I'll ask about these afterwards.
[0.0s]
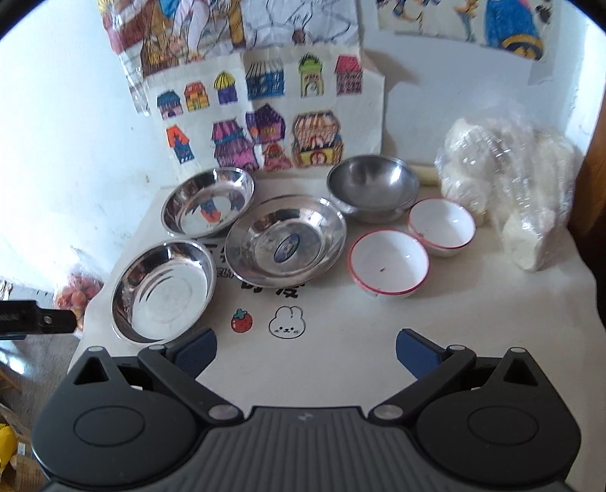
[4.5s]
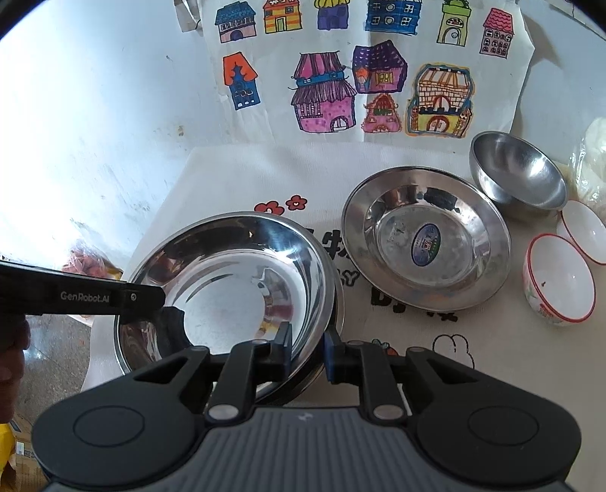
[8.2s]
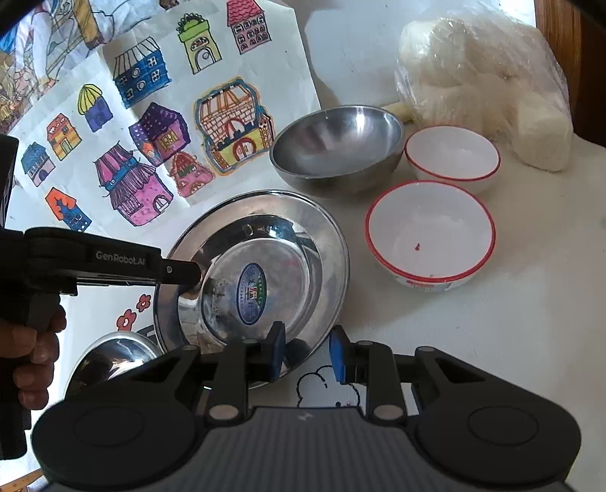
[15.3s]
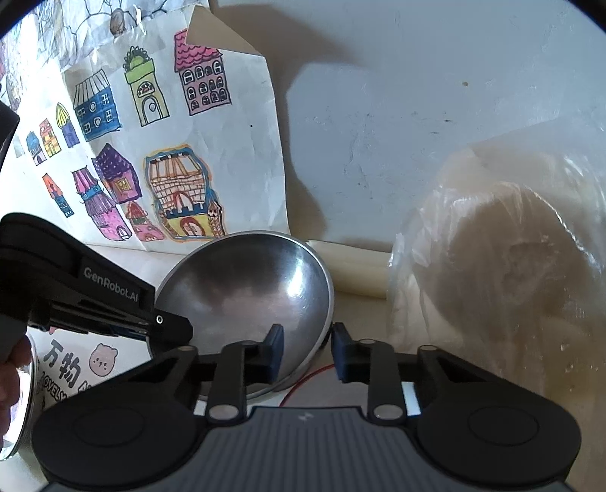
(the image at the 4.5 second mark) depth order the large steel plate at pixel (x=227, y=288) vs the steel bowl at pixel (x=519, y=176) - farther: steel bowl
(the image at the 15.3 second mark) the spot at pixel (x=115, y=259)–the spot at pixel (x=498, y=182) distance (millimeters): 366
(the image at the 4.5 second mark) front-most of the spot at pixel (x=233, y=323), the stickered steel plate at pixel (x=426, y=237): spot at pixel (x=233, y=323)
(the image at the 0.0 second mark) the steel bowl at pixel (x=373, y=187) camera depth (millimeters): 374
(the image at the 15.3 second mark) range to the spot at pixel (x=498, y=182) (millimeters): 68
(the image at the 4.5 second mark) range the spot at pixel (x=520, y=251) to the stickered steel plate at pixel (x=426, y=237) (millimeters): 102
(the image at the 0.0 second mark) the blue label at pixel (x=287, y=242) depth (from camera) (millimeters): 367
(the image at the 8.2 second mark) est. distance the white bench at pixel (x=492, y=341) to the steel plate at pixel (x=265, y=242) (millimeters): 167
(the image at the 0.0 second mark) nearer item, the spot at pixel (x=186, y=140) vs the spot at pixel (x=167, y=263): spot at pixel (x=167, y=263)
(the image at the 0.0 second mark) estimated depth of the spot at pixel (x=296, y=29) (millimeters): 265
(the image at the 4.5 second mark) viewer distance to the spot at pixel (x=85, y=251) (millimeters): 733
